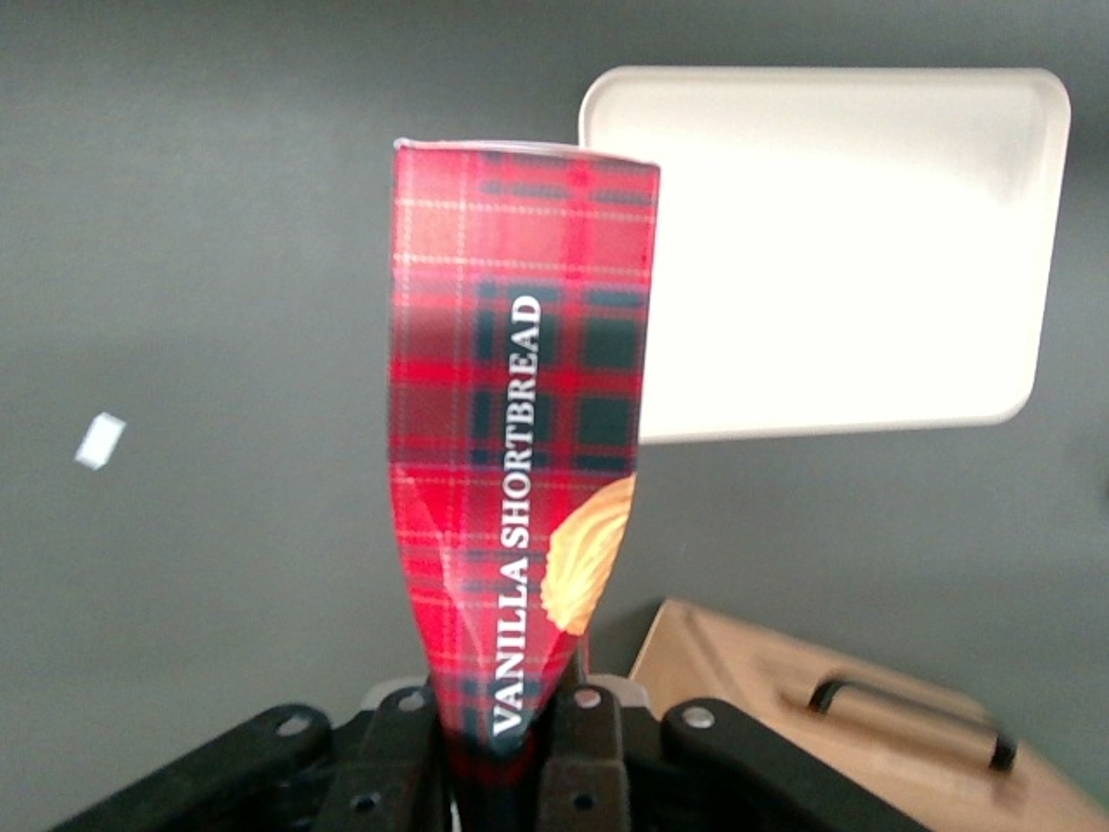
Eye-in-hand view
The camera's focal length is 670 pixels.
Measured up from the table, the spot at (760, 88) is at 0 inches.
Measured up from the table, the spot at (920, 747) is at 6 inches.
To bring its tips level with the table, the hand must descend 14 inches.
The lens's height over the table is 20 inches.
